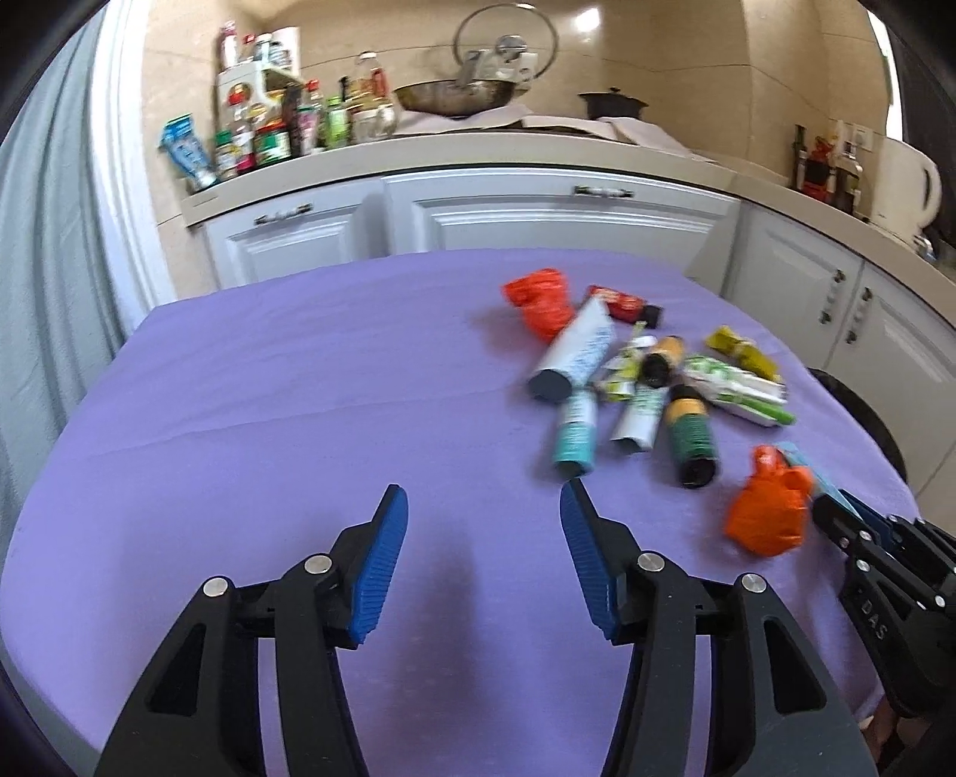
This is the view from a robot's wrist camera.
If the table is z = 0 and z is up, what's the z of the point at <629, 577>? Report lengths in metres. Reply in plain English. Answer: Measured up from the table, the point at <629, 577> is at 0.066 meters.
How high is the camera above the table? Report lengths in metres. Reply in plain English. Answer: The camera is 0.146 meters above the table.
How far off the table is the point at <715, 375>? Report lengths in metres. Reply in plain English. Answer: The point at <715, 375> is 0.022 meters above the table.
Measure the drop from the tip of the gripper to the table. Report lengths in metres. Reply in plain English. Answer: The fingertips are 0.035 meters off the table.
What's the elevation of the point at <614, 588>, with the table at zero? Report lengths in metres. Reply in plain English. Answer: The point at <614, 588> is 0.068 meters above the table.
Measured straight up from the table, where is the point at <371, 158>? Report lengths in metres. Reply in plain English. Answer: Relative to the table, the height of the point at <371, 158> is 0.138 meters.
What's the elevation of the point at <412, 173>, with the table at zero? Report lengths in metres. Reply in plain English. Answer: Measured up from the table, the point at <412, 173> is at 0.100 meters.
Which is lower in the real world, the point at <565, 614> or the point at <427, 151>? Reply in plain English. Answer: The one that's lower is the point at <565, 614>.
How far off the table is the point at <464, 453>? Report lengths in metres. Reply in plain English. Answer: Relative to the table, the height of the point at <464, 453> is 0.000 meters.
